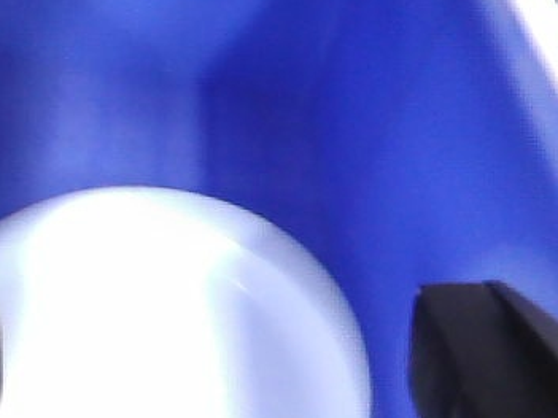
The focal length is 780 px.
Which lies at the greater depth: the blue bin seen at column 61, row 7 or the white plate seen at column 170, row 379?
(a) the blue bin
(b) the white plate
a
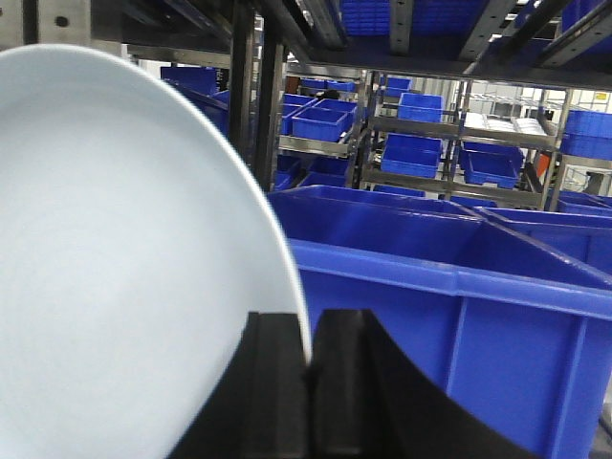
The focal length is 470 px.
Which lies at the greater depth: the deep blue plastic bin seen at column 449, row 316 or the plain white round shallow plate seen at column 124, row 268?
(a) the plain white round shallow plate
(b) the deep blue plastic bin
b
